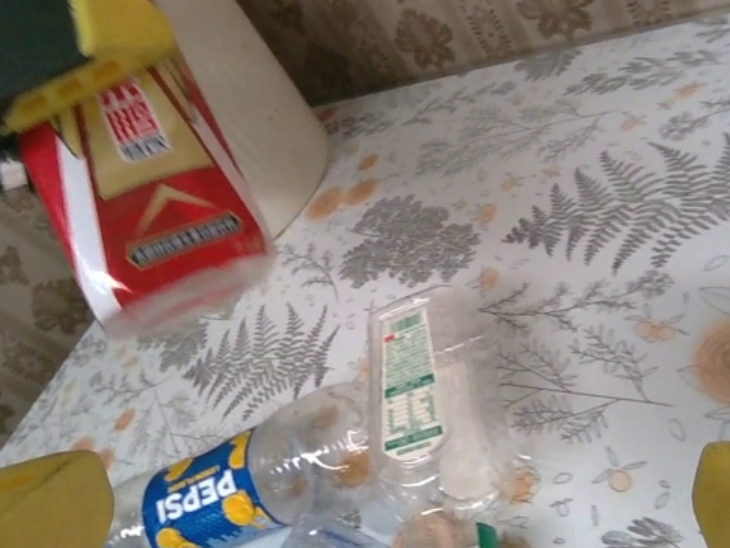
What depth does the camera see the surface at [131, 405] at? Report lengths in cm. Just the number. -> 51.8
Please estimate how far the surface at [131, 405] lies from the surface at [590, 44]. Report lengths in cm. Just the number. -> 50.2
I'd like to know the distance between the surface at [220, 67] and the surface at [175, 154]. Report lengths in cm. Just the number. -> 29.9
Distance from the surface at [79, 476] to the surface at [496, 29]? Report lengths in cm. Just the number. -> 53.5
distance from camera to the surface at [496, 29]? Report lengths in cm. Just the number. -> 52.9
